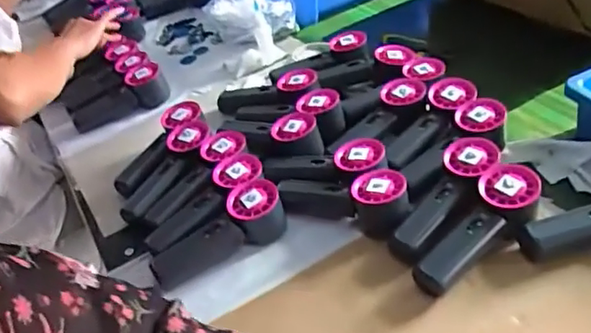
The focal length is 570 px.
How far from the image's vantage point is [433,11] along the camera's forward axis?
3.689 ft

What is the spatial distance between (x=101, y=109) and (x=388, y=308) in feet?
1.937

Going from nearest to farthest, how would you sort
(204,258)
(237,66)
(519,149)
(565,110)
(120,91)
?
(204,258)
(519,149)
(565,110)
(120,91)
(237,66)

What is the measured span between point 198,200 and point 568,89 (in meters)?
0.454

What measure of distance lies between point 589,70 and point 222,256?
1.606 feet

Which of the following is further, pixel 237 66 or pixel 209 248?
pixel 237 66

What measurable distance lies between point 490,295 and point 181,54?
0.751 m

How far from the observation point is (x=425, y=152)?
67.2 centimetres

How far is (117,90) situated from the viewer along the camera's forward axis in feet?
2.997

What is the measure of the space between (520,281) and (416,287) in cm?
9.9

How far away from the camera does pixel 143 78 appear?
36.19 inches

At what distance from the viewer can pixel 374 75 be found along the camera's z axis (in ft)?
2.805

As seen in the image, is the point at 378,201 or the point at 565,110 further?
the point at 565,110

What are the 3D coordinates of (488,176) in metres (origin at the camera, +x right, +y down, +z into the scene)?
(0.198, 0.011, 0.590)

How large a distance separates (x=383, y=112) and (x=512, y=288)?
0.282 meters

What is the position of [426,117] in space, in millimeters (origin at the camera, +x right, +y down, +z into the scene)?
(164, -62, 719)

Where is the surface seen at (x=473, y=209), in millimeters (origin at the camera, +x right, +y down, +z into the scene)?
(178, 43, 571)

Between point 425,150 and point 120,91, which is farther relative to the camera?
point 120,91

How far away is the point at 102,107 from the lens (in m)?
0.919

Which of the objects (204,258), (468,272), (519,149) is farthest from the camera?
(519,149)

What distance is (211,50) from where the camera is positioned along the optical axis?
106.7 cm

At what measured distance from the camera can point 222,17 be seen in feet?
3.265

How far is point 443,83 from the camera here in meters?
0.739
